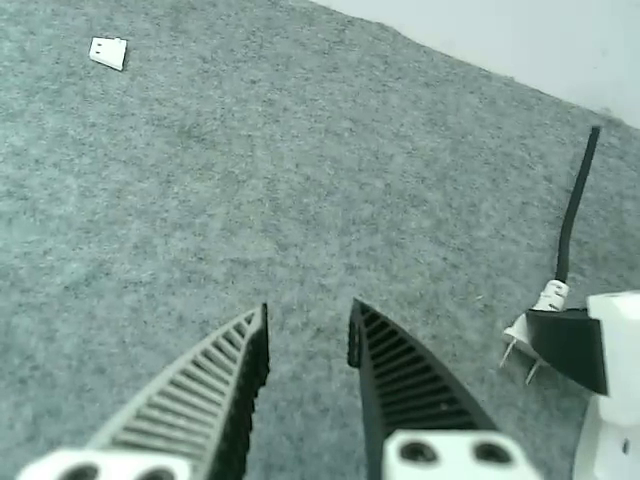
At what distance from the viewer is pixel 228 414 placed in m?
0.09

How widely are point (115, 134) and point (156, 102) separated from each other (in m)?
0.03

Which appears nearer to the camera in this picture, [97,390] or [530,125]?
[97,390]

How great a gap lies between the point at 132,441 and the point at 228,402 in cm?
1.8

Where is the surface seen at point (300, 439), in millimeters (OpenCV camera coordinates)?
(-4, 78, 175)

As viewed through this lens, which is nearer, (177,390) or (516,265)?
(177,390)

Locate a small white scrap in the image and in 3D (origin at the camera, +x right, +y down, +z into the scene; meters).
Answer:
(109, 53), at (-0.096, -0.087, 0.217)

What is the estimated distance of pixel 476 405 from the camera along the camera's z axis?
8.8cm

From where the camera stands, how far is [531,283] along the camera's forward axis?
0.22m

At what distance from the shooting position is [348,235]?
21.0 centimetres

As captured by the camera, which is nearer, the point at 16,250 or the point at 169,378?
the point at 169,378

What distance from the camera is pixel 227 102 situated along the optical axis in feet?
0.73

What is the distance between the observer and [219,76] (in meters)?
0.23

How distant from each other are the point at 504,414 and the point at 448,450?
0.14 m

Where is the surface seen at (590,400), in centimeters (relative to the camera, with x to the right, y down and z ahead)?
(12.3, 7.2, 20.0)

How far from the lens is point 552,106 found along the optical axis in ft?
0.86

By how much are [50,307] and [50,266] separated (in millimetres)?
16

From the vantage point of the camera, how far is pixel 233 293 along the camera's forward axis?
0.625 ft
